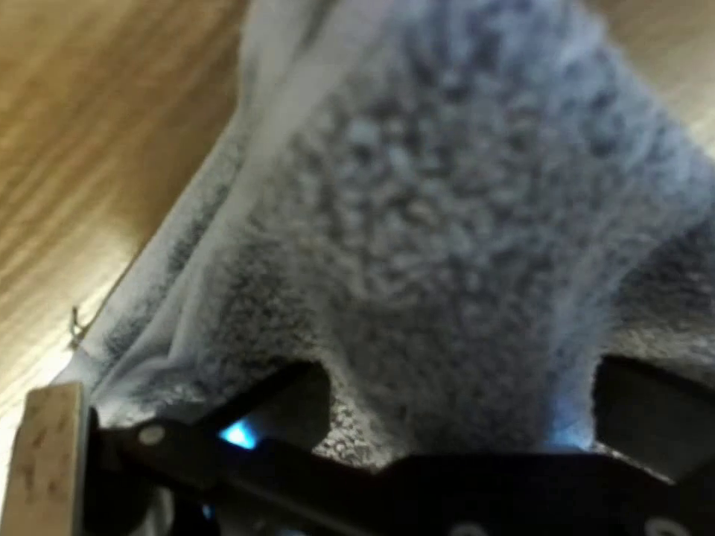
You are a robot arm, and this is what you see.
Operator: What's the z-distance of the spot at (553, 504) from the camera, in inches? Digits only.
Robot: 3.4
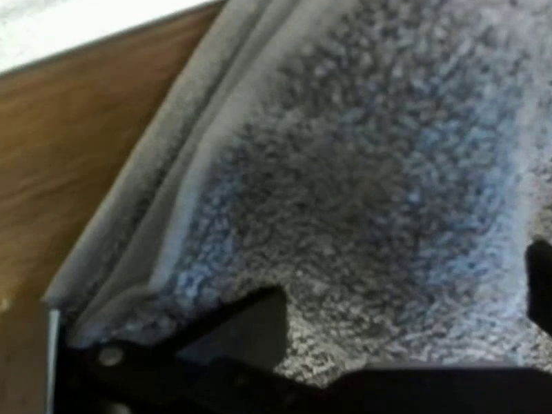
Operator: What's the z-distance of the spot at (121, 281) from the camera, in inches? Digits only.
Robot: 5.2
